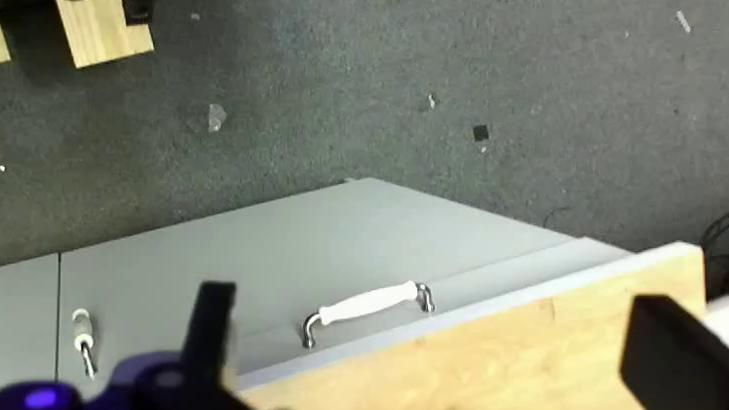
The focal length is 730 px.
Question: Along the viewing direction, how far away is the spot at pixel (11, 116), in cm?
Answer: 118.8

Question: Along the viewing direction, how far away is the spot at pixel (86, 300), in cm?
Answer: 91.9

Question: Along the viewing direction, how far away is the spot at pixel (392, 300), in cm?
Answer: 70.8

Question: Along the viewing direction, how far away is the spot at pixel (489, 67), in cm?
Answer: 152.6

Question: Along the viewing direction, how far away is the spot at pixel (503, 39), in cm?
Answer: 152.9

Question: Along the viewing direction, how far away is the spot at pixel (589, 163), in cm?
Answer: 166.7

